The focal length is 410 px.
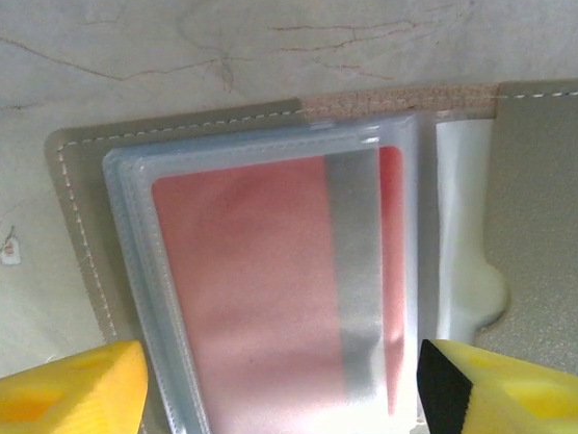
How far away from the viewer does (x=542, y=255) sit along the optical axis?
0.114 meters

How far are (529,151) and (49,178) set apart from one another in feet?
0.391

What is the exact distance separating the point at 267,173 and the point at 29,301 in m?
0.076

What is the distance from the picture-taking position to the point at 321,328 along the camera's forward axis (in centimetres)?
11.0

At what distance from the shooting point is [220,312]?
107 millimetres

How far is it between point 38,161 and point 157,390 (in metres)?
0.073

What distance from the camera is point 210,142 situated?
95mm

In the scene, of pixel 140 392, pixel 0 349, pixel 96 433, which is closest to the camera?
pixel 96 433

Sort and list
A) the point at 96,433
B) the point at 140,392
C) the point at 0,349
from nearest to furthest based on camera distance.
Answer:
the point at 96,433 < the point at 140,392 < the point at 0,349

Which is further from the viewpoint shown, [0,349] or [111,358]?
[0,349]

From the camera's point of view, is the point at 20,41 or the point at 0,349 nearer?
the point at 20,41

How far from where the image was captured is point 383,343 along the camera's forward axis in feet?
0.372

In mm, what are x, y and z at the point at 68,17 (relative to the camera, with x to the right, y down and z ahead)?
(-48, -43, 85)

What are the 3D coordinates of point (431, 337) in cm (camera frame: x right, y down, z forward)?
(4.2, 3.5, 12.2)

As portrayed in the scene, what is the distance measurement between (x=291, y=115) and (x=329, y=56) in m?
0.015

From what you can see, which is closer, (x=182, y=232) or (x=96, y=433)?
(x=96, y=433)

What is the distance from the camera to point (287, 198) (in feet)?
0.318

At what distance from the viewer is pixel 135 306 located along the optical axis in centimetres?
11.3

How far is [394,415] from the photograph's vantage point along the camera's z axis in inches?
4.90

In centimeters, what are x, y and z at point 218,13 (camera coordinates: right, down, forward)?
(-1.5, -4.4, 8.6)

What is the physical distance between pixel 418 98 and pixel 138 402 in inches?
3.70

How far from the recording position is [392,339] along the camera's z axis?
0.372 feet
